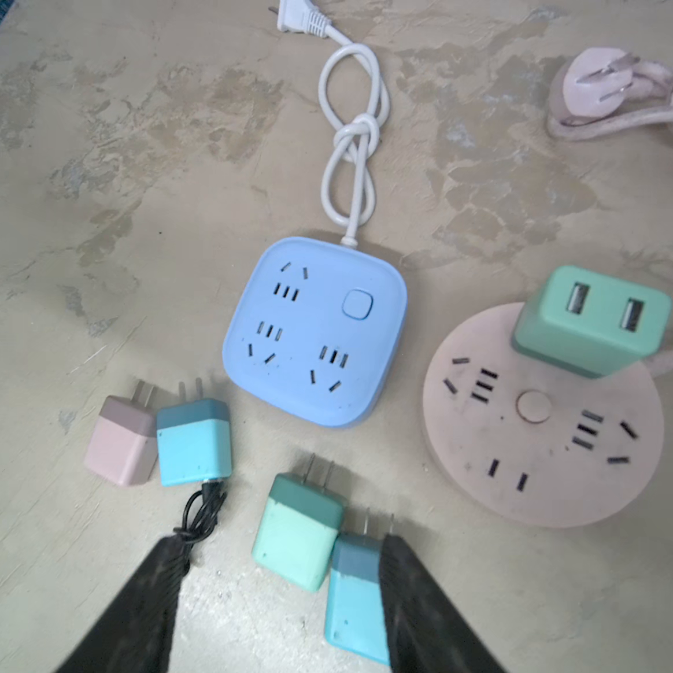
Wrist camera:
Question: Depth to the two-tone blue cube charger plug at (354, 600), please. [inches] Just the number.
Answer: 7.5

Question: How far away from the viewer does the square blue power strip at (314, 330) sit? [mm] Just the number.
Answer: 226

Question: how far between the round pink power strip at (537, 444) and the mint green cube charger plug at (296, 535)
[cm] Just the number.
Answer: 12.5

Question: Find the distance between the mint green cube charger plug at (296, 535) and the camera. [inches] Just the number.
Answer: 8.1

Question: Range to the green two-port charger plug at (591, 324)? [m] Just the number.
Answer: 0.149

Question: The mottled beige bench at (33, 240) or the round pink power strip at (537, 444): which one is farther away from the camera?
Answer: mottled beige bench

